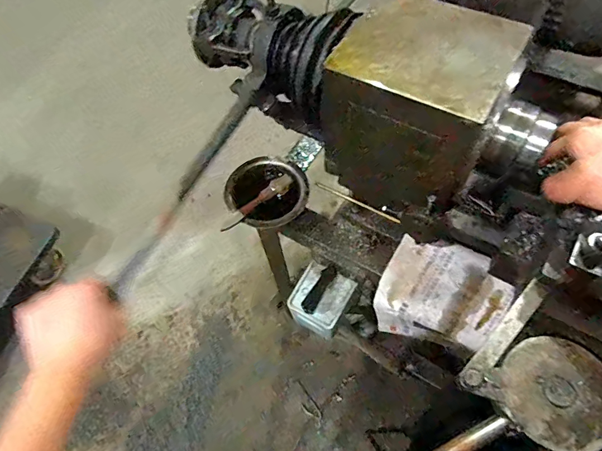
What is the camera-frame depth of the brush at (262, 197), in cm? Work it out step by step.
Edge pixels: (220, 229), (293, 180)
True size across the line of sight ≈ 14.0 cm
Apparent size = √((293 − 220)² + (229 − 180)²) = 88 px
Focal length ≈ 400 px
Depth = focal length × true size ÷ apparent size = 400 × 14.0 ÷ 88 = 63.6 cm
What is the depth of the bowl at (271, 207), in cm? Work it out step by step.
Edge pixels: (223, 192), (309, 192)
True size across the line of sight ≈ 14.0 cm
Apparent size = 309 − 223 = 86 px
Depth = focal length × true size ÷ apparent size = 400 × 14.0 ÷ 86 = 65.1 cm
